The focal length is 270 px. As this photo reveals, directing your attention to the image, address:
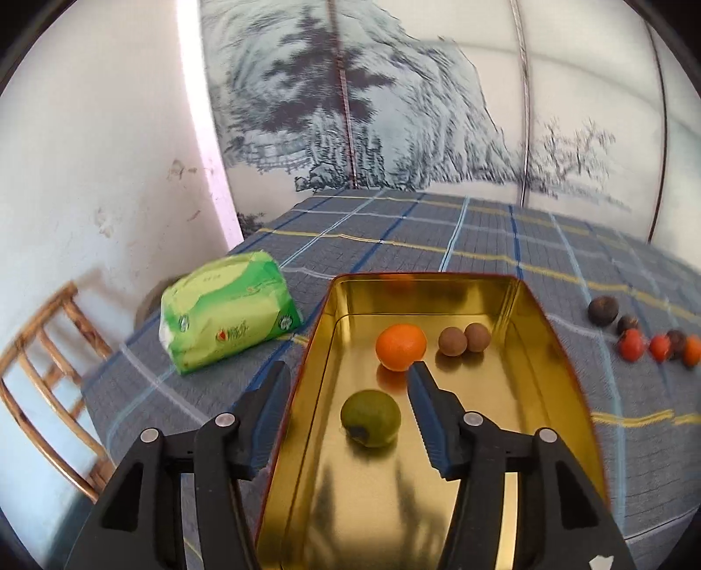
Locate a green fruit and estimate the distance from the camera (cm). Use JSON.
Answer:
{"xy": [370, 418], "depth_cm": 14.5}

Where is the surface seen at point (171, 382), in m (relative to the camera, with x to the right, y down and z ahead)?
(-0.170, 0.082, 0.209)

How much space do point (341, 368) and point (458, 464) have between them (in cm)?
16.0

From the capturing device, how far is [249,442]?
0.220 ft

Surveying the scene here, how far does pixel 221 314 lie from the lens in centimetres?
21.5

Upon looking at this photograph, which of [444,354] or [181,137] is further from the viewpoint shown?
[181,137]

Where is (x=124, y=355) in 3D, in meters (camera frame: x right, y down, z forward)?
(-0.277, 0.071, 0.243)

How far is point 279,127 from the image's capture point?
69.0 centimetres

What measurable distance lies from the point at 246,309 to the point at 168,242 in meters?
0.796

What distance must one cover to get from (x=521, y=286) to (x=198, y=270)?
30.5cm

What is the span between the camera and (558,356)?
0.467 ft

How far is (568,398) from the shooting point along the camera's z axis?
0.121 metres

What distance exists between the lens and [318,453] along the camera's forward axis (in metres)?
0.157

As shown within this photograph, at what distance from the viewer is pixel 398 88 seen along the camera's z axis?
1.762 feet

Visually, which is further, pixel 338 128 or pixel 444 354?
pixel 338 128

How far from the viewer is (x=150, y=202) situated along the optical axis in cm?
67.1

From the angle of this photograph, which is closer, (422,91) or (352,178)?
(422,91)

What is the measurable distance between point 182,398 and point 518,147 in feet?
2.749
